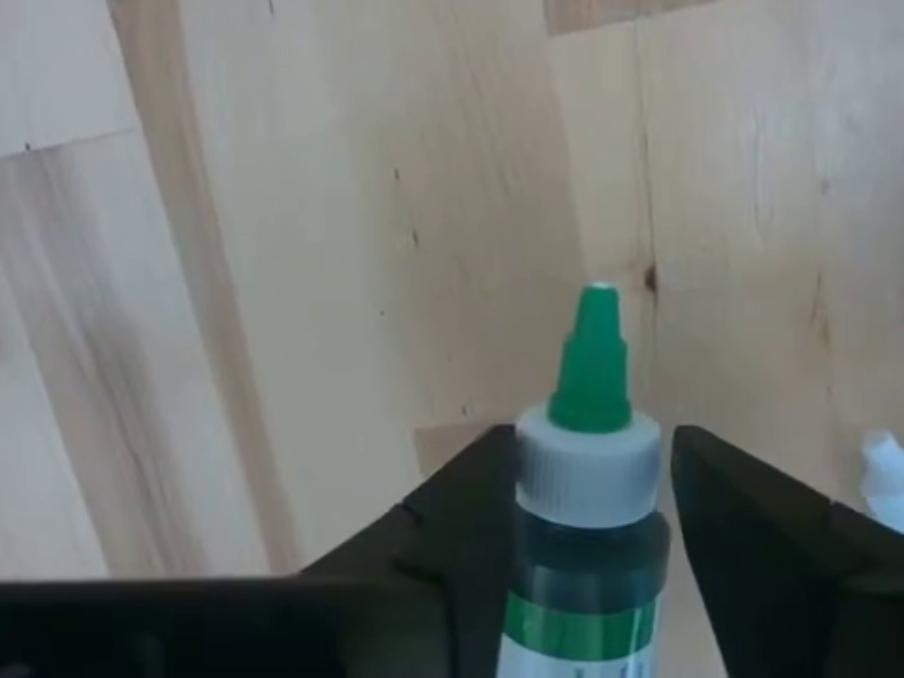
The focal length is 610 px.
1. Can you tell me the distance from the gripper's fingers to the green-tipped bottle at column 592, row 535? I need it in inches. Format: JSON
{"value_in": 0.6}
